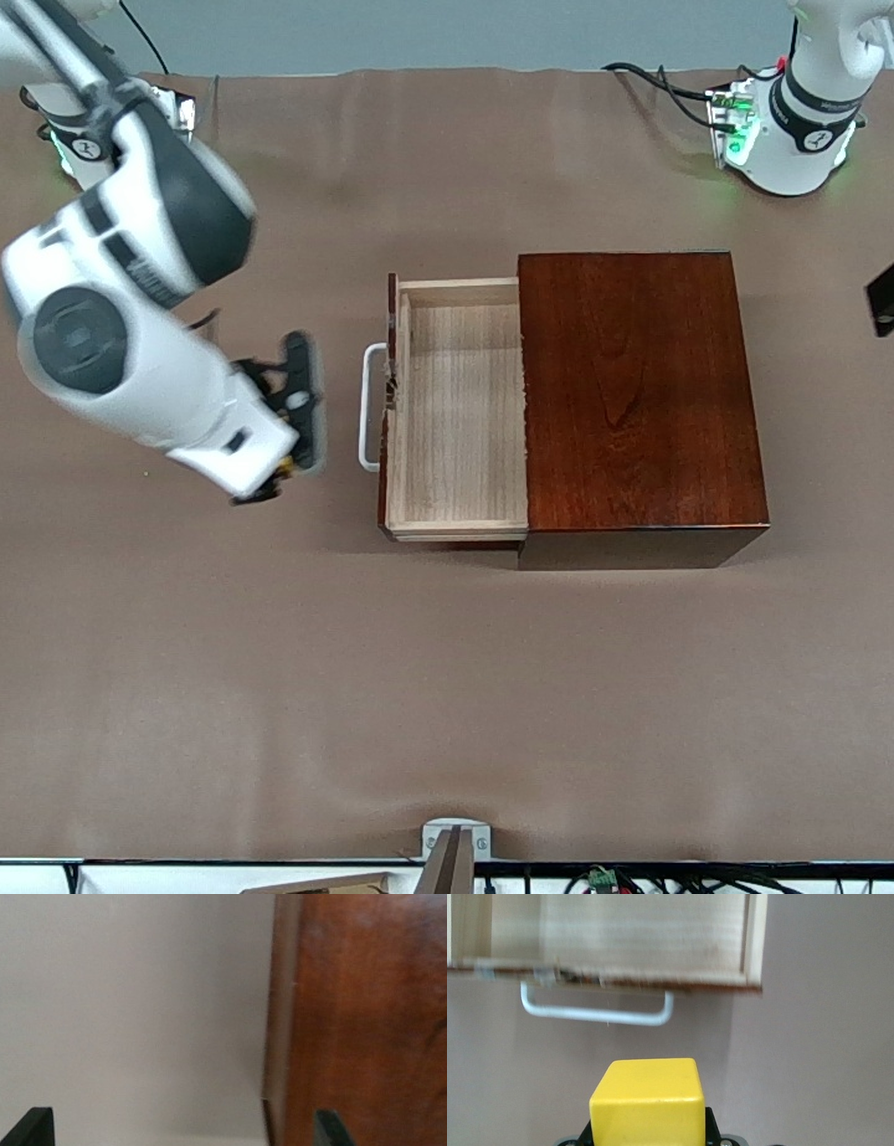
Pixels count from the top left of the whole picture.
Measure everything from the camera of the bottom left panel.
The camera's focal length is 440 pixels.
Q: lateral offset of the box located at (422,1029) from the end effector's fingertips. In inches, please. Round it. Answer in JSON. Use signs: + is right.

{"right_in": 8}

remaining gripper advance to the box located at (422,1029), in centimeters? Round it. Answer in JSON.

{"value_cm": 23}

